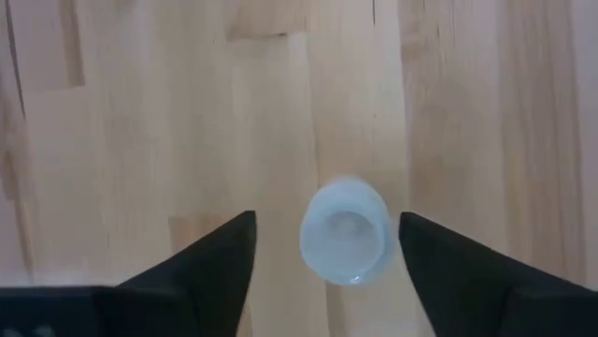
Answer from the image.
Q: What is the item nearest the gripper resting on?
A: On a wooden surface
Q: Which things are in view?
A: A white bottle-like object, a wood-plank surface, two dark gripper fingers
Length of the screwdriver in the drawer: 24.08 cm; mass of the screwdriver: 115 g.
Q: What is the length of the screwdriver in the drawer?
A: 24.08 cm
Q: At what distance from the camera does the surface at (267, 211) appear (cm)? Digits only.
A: 15.8
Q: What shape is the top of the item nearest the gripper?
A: Round
